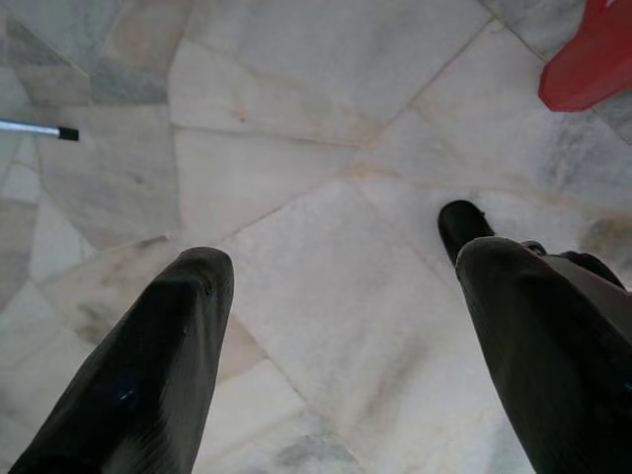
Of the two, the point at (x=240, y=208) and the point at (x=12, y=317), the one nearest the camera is the point at (x=240, y=208).
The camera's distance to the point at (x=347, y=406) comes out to 0.675 meters.
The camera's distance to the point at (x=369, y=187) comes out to 0.632 meters.
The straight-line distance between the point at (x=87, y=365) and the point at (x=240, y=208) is 0.621 meters.
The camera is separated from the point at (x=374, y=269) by 0.643 meters.
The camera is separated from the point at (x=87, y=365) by 0.073 meters.
